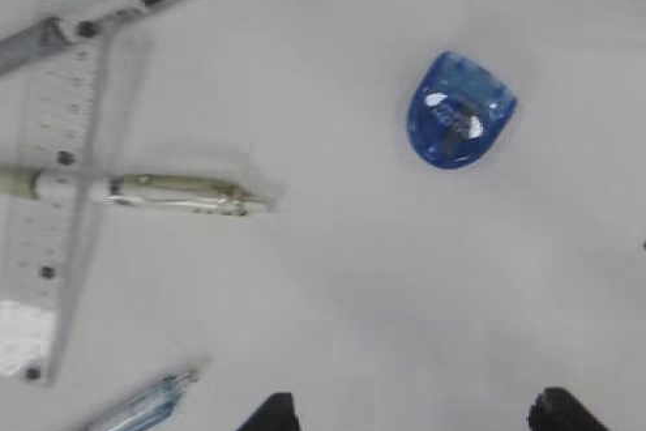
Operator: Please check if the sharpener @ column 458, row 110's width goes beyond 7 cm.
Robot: no
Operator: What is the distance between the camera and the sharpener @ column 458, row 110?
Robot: 24.4 cm
